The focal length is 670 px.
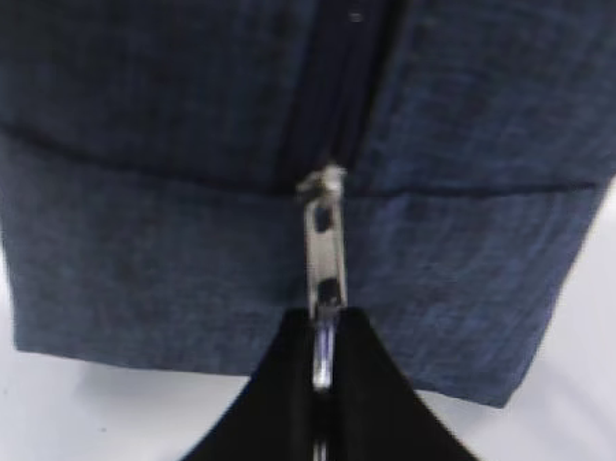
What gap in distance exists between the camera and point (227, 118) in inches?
3.57

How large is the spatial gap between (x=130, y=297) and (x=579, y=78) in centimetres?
8.6

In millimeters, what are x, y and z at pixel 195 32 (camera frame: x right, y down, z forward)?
(-13, -24, 80)

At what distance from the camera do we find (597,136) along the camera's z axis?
9.7 centimetres

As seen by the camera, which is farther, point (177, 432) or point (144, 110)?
point (177, 432)

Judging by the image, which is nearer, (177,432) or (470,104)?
(470,104)

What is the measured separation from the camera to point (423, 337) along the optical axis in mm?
144

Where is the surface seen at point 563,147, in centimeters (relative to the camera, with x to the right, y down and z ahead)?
(3.8, -1.2, 9.8)

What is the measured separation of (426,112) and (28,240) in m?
0.070

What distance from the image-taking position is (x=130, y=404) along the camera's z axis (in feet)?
0.561

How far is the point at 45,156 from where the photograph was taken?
0.319ft

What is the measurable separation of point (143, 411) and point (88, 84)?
0.106m

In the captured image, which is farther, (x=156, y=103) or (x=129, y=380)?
(x=129, y=380)

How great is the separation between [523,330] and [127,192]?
0.088 meters

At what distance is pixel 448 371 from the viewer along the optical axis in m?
0.157

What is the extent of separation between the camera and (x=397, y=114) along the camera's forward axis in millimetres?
91

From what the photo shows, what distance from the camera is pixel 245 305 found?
0.129m

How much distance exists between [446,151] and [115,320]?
7.5cm

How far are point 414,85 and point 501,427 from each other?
0.380 ft

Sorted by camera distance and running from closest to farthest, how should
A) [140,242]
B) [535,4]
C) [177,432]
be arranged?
[535,4] → [140,242] → [177,432]

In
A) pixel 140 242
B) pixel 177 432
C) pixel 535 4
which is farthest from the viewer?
pixel 177 432

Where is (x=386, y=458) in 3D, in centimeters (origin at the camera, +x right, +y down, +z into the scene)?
(0.9, 2.5, 7.4)

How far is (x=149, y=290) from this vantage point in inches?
4.92
